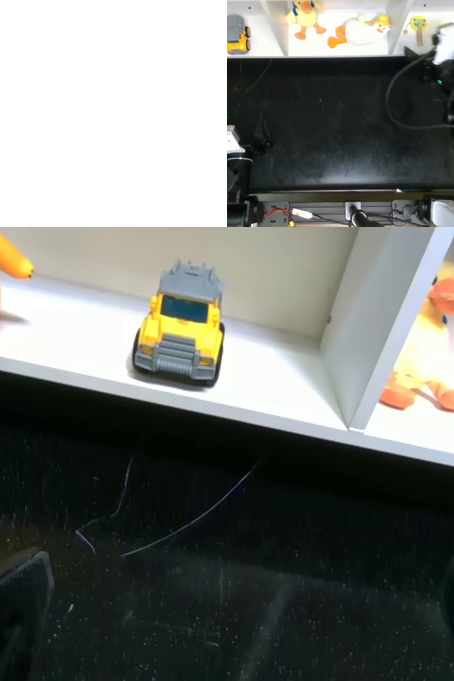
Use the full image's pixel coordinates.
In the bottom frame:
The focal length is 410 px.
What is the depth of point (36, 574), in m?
0.094
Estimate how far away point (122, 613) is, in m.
0.244
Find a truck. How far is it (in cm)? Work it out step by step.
Pixel: (182, 326)
Edge pixels: (173, 374), (195, 266)
Span in the image = sqrt((195 - 173)^2 + (374 - 266)^2) = 110 px
True span: about 7.9 cm
Depth = focal length * true span / span in the image = 410 * 7.9 / 110 = 29.4 cm
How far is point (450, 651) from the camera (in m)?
0.267
